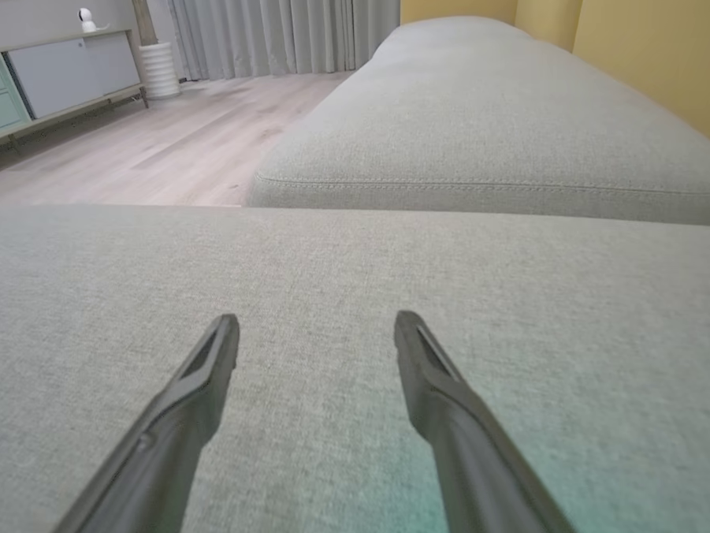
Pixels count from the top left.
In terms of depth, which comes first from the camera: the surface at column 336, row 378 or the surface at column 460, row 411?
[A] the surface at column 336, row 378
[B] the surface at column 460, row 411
[B] the surface at column 460, row 411
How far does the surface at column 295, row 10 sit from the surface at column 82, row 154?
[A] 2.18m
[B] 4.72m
[A] 2.18m
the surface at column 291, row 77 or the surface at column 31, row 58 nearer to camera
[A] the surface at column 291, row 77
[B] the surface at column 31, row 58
[B] the surface at column 31, row 58
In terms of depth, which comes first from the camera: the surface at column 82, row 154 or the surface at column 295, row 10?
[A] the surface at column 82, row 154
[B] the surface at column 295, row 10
[A] the surface at column 82, row 154
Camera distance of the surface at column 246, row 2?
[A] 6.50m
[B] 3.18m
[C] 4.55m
[B] 3.18m
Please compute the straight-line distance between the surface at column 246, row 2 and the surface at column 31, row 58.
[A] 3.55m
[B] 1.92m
[B] 1.92m
